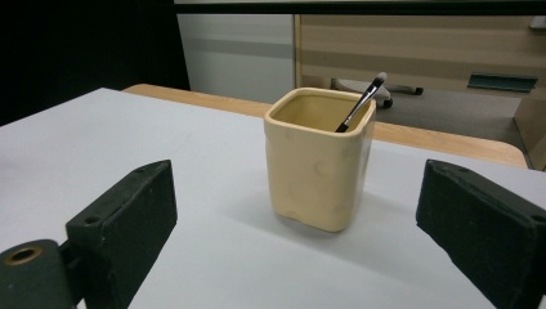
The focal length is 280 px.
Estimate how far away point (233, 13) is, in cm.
117.8
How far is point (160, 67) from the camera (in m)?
1.55
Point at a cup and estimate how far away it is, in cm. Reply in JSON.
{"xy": [317, 157], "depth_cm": 21.3}
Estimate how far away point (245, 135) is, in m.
0.42
